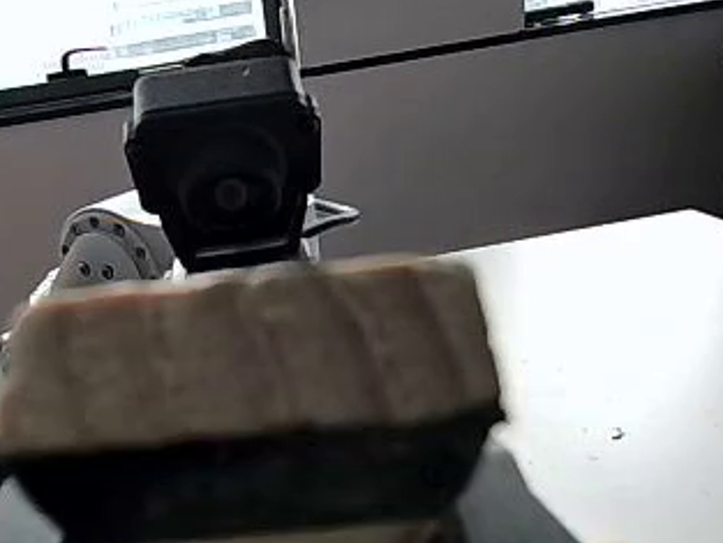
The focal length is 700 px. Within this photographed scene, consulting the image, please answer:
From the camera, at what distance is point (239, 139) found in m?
0.184

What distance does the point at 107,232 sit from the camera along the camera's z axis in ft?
0.971

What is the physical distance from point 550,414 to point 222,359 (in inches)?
21.06

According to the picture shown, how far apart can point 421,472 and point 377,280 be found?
0.016 metres

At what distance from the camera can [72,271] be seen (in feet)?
0.996

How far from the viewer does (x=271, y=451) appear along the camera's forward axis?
51 mm

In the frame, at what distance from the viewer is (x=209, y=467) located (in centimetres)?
5.1

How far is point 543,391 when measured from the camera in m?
0.585

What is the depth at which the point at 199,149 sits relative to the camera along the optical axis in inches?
7.23

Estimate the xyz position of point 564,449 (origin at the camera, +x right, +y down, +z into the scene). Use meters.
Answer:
(0.145, 0.128, 0.505)

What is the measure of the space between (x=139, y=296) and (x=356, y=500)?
1.01 inches

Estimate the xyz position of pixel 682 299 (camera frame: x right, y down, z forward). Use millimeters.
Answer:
(311, 30, 721)

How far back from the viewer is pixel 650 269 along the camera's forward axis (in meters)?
0.808

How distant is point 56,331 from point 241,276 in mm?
14

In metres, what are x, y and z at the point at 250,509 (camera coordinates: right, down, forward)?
(-0.010, 0.021, 0.058)

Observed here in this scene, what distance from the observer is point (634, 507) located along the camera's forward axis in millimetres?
441
